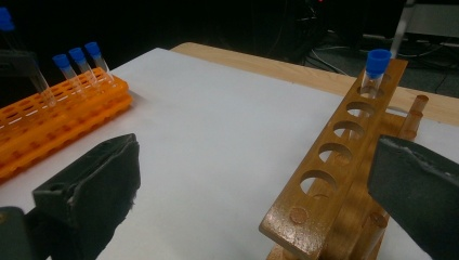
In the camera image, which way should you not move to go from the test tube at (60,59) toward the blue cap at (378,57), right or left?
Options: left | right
left
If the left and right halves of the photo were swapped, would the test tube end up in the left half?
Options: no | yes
no
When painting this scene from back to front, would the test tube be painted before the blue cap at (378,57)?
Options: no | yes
yes
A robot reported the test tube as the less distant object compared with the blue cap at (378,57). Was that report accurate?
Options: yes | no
no
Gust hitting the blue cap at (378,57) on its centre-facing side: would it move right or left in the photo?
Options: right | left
right
